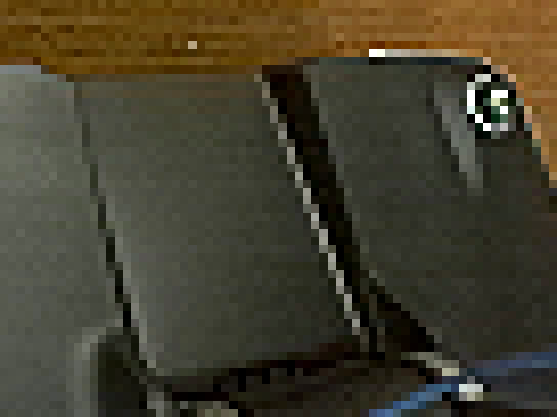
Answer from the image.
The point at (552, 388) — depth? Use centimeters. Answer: 61.0 centimeters.
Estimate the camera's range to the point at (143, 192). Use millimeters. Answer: 542 millimeters.
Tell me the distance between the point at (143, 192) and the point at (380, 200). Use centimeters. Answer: 18.5 centimeters.
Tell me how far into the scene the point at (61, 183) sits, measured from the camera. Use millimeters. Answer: 475 millimeters.
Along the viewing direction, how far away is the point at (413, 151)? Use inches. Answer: 24.5 inches.
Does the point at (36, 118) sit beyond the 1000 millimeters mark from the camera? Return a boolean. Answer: False
